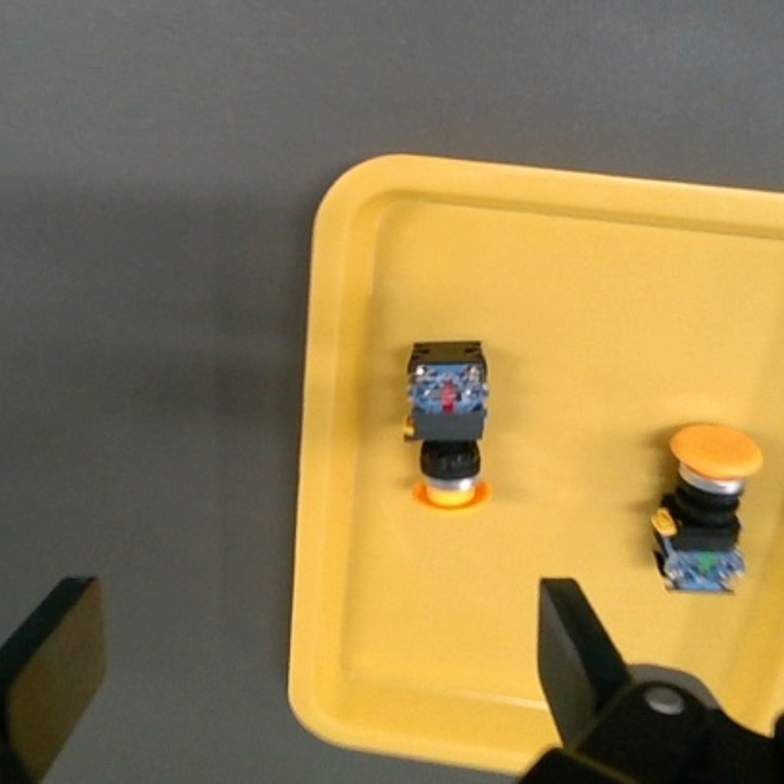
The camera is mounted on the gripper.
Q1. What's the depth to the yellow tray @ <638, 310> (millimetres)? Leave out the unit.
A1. 343

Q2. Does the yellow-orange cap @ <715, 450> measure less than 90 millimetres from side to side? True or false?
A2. true

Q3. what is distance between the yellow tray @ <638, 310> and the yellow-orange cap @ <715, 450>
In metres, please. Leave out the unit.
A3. 0.073

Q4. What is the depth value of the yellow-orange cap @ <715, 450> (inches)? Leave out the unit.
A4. 13.4

